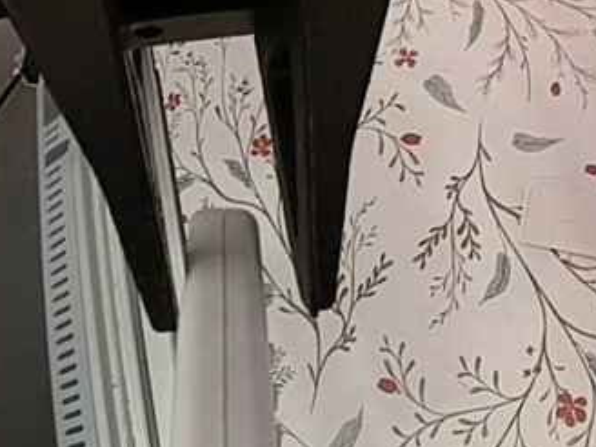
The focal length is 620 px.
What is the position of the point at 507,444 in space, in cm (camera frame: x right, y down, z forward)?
(9.9, 9.8, 26.3)

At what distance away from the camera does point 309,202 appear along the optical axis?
0.402 ft

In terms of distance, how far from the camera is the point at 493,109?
0.322 metres

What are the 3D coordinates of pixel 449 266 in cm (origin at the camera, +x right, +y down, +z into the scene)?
(7.6, 2.0, 30.5)

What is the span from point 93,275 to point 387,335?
0.709 feet

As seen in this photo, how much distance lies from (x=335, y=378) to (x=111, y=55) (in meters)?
0.242

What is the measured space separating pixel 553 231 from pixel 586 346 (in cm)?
5.7

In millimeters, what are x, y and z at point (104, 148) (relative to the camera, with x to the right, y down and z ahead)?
(-35, -14, 108)

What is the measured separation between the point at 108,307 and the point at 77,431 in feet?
0.283

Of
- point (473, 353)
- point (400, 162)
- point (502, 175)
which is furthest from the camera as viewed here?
point (400, 162)

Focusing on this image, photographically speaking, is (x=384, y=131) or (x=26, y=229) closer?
(x=384, y=131)

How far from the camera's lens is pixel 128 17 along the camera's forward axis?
14.3cm

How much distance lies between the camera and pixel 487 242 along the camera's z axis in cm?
30.0

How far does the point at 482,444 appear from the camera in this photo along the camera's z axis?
0.268 metres

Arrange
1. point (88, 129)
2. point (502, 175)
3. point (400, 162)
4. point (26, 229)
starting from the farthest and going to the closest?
point (26, 229) → point (400, 162) → point (502, 175) → point (88, 129)

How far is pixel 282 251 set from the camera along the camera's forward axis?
0.351 meters

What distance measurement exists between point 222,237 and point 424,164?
223mm

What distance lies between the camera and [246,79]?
411 mm

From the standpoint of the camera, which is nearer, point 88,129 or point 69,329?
point 88,129

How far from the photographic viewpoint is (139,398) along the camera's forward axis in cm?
36.3

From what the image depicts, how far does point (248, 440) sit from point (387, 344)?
22.9cm

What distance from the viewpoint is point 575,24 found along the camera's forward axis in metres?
0.314

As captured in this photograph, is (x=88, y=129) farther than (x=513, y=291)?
No
